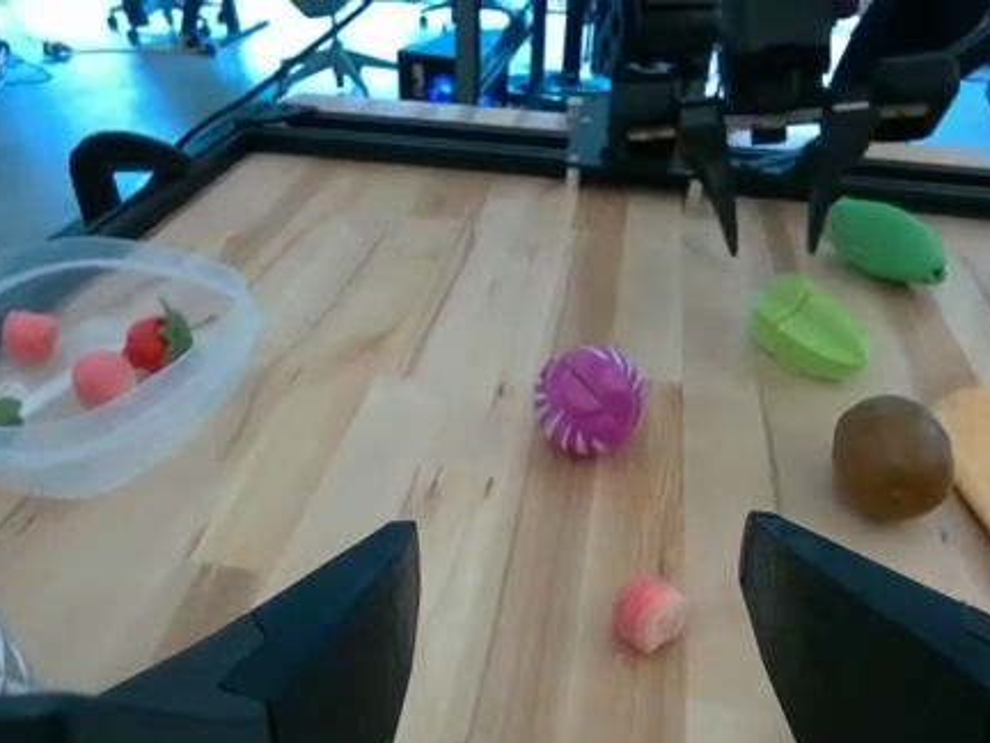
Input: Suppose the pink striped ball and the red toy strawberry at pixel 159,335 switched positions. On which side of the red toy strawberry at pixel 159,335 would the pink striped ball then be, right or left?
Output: Left
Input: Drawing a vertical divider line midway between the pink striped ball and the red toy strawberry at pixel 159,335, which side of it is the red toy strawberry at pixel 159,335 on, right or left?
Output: Left
